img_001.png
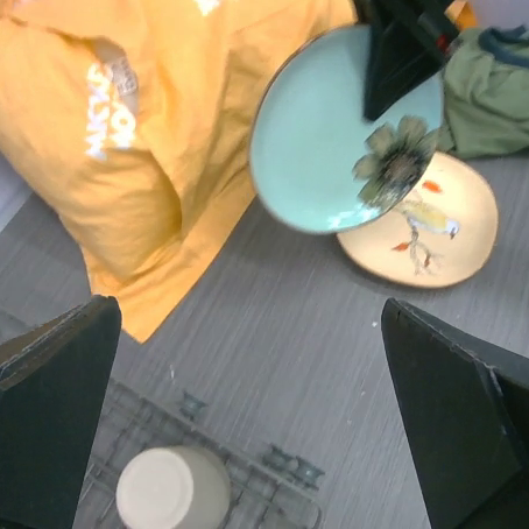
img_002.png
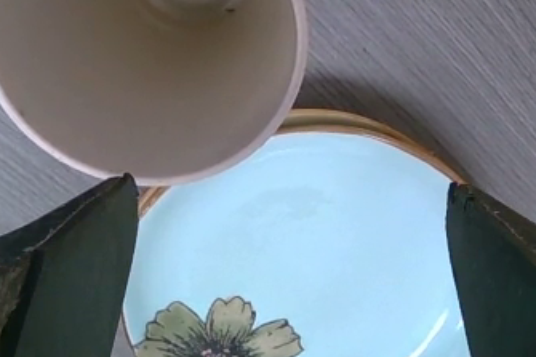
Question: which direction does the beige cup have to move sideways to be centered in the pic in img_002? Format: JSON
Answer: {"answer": "right"}

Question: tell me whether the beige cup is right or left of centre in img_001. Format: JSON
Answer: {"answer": "left"}

